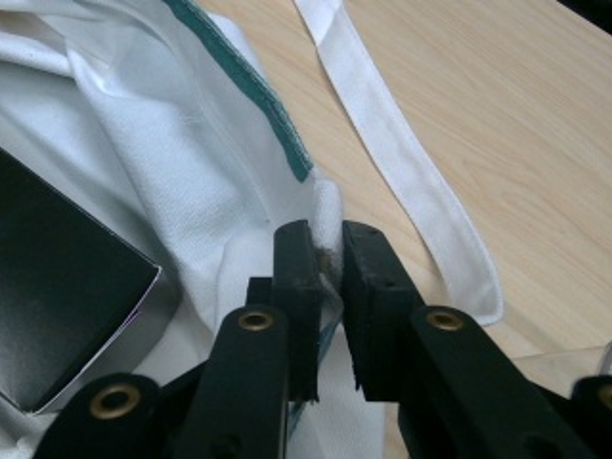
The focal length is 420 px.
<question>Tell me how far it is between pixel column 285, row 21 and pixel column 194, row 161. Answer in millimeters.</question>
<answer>143 mm</answer>
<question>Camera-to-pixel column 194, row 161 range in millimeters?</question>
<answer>140 mm</answer>
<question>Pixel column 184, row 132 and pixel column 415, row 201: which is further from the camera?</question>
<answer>Pixel column 415, row 201</answer>
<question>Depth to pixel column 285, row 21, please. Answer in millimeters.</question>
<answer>241 mm</answer>
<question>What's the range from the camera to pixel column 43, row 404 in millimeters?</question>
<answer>101 mm</answer>
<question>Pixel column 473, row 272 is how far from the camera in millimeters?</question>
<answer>198 mm</answer>
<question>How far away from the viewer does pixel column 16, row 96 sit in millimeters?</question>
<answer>188 mm</answer>
